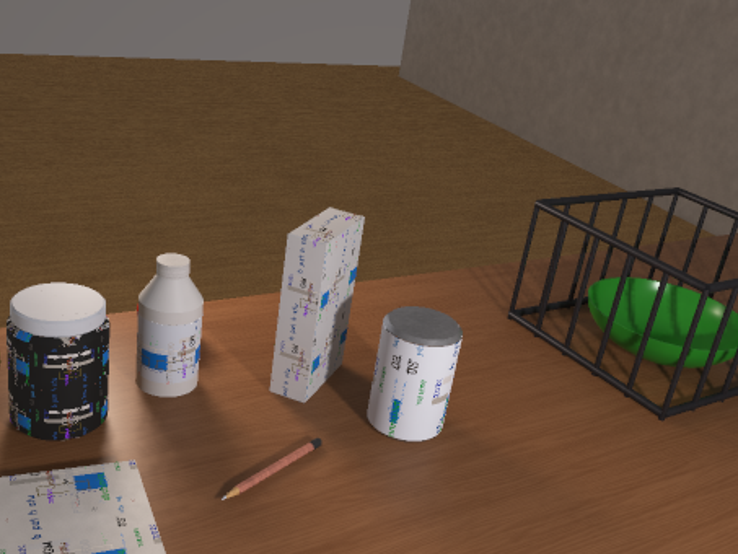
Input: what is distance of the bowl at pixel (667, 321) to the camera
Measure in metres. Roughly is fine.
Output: Roughly 1.14 m.
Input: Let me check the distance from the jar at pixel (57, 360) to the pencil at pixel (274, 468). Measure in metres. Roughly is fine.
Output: Roughly 0.20 m.
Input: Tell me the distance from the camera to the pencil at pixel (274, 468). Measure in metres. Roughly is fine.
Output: Roughly 0.74 m.
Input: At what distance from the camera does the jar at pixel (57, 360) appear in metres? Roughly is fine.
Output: Roughly 0.70 m.
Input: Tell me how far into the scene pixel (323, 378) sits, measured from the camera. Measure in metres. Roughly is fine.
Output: Roughly 0.88 m.
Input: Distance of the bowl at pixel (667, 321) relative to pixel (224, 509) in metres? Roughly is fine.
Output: Roughly 0.69 m.
